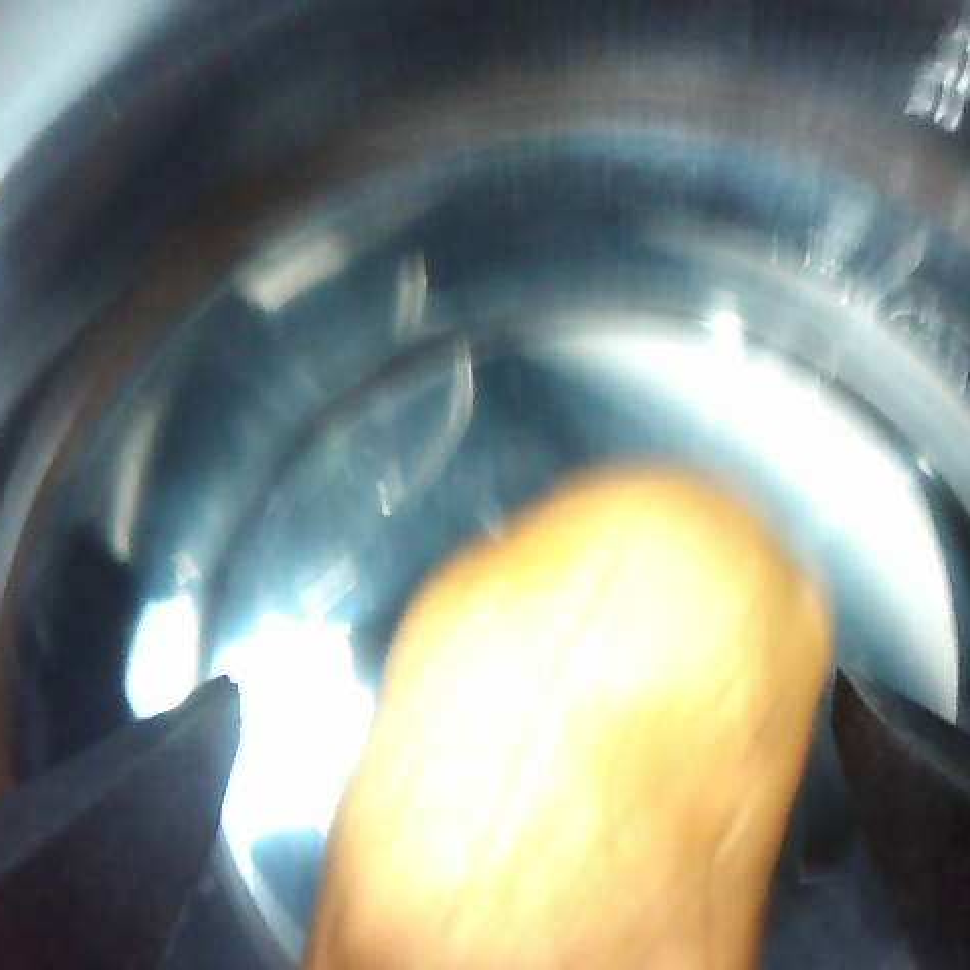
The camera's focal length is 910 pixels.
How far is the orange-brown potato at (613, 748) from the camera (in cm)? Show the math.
True size ~ 4.1 cm
Opposite edges: (380, 691), (794, 792)
Size in the image = sqrt((794 - 380)**2 + (792 - 691)**2) = 426 px
Depth = focal length * true size / size in the image = 910 * 4.1 / 426 = 8.8 cm
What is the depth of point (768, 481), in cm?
15.5
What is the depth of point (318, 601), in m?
0.160
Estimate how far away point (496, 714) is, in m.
0.085
